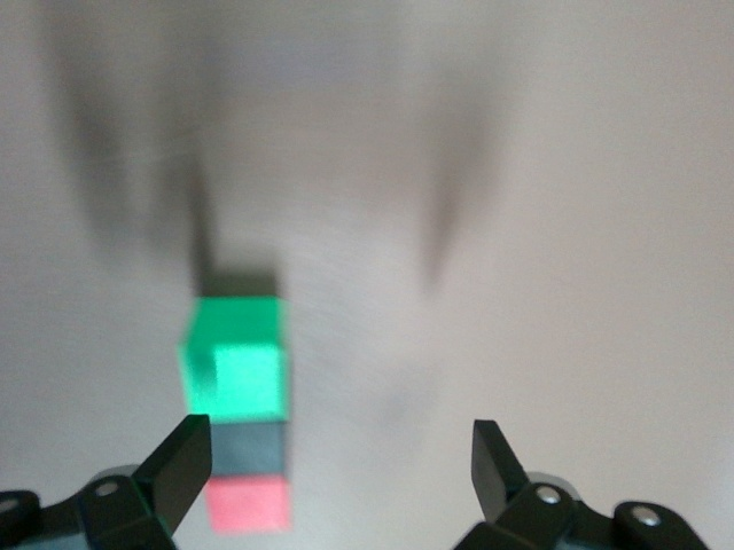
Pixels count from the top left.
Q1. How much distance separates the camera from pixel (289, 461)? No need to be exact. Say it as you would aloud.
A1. twenty-four centimetres

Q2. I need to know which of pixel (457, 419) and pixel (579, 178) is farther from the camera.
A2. pixel (457, 419)

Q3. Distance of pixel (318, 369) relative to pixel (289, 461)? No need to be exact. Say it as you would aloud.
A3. six centimetres

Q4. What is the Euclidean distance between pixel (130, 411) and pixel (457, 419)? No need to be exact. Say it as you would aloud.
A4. seventeen centimetres

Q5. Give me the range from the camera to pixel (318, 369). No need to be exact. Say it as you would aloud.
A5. twenty-one centimetres

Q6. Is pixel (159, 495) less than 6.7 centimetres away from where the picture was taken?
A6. no

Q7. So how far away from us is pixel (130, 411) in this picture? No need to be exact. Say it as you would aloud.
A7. twenty-one centimetres

